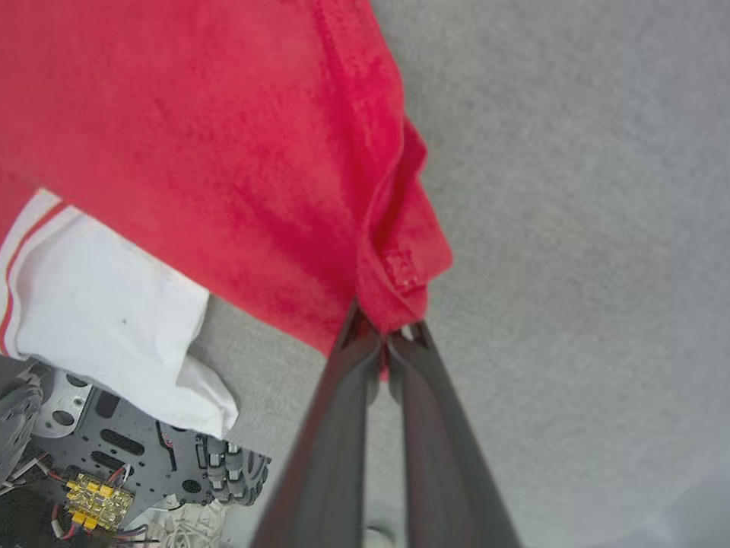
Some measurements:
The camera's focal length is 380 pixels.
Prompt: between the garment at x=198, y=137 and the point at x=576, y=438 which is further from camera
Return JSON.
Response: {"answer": "point at x=576, y=438"}

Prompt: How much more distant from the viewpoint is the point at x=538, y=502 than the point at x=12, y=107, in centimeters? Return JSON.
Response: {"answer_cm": 6.9}

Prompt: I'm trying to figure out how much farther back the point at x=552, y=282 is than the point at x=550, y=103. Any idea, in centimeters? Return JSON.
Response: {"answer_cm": 2.7}

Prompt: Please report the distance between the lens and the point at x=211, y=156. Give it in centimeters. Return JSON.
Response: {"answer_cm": 14.0}

